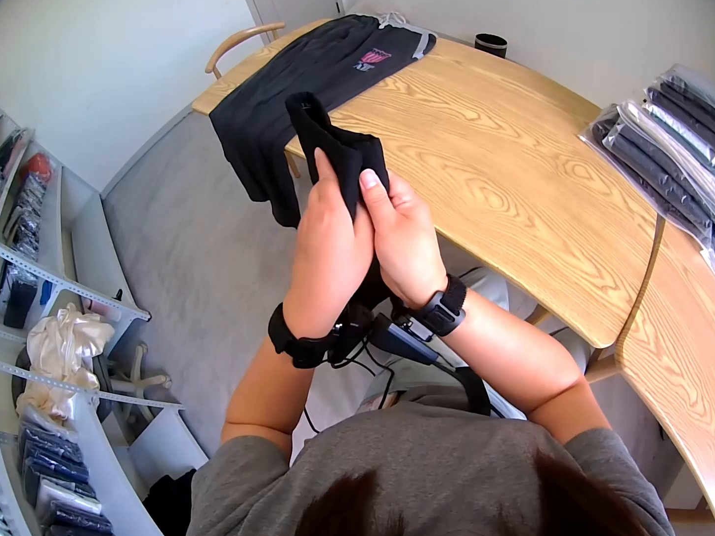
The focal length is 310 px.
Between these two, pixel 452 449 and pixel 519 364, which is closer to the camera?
pixel 452 449

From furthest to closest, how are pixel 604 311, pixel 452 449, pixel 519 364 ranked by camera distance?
pixel 604 311
pixel 519 364
pixel 452 449

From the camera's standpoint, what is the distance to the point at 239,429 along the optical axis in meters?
0.28

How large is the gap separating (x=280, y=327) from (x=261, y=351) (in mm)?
55

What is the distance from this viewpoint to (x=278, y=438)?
29.1 cm

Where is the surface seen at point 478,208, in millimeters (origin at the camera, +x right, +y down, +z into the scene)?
(183, -92, 434)

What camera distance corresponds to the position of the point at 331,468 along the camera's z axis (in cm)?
20.6

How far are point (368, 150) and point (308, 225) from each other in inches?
3.20

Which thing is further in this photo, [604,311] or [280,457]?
[604,311]

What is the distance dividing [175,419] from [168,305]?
59.4 cm

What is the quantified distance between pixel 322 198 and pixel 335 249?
0.05 meters

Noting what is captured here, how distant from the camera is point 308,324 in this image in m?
0.26

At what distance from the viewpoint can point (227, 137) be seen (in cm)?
66.0

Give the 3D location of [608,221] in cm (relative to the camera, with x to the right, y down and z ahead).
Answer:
(42.8, -8.9, 38.5)

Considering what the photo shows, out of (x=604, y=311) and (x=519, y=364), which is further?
(x=604, y=311)

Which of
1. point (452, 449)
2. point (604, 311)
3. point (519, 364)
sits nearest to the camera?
point (452, 449)

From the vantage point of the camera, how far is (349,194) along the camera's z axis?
0.834 ft

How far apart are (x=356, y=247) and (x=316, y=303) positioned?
0.191 feet

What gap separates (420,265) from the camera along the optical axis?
249 millimetres

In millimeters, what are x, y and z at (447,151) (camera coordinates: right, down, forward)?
(154, -202, 481)

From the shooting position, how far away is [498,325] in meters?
0.25

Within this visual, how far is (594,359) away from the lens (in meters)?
0.54

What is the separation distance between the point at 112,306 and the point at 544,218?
60.33 inches
